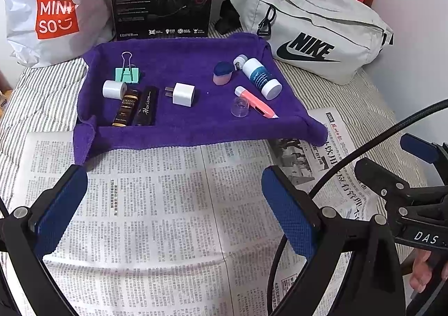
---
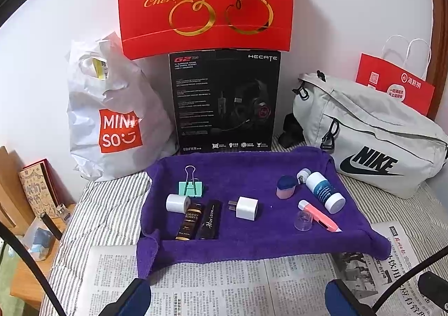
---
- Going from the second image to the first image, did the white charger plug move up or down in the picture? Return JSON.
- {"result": "up"}
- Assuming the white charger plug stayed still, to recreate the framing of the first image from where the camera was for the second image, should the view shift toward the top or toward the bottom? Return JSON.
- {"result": "toward the bottom"}
